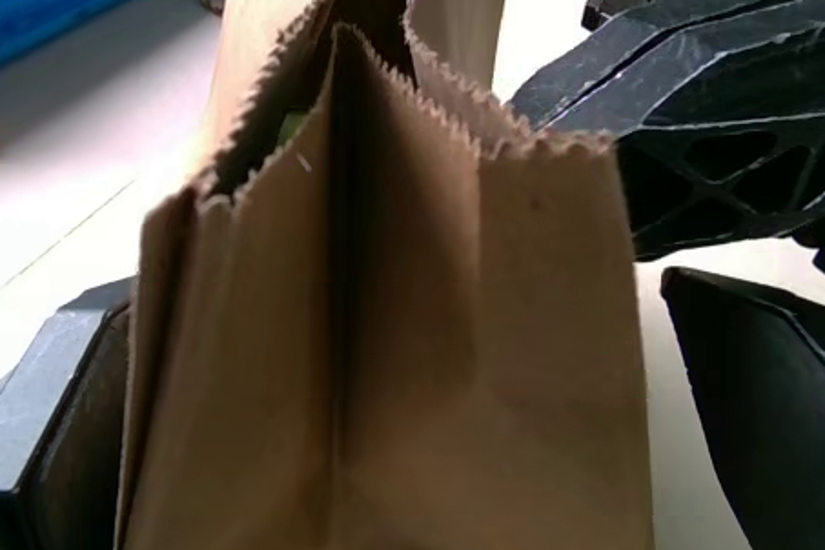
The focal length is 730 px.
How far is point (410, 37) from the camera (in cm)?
6.9
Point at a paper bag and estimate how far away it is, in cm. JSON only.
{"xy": [388, 448], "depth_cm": 7.8}
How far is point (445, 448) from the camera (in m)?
0.07
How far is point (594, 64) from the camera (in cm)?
8.5
